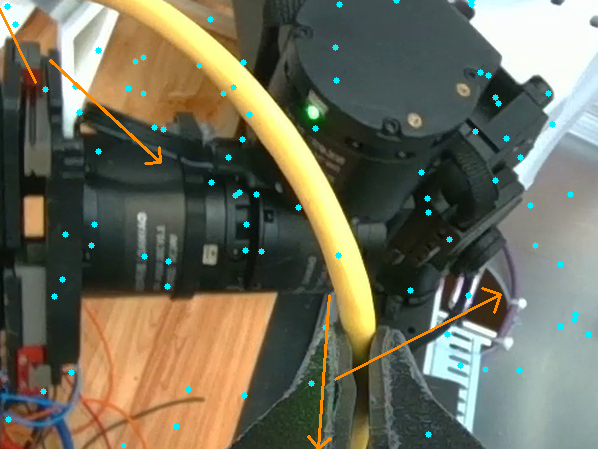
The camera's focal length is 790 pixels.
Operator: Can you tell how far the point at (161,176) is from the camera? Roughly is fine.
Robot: About 0.26 m
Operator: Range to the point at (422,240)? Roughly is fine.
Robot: About 0.31 m
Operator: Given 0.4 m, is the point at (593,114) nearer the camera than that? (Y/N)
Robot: N
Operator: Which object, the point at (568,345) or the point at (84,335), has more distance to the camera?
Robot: The point at (568,345)
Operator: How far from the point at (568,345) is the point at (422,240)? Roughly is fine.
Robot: About 0.39 m
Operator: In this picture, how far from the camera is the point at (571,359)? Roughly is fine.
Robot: About 0.64 m
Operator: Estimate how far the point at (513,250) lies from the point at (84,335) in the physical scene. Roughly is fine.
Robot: About 0.37 m
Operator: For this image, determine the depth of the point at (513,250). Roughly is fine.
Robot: About 0.69 m
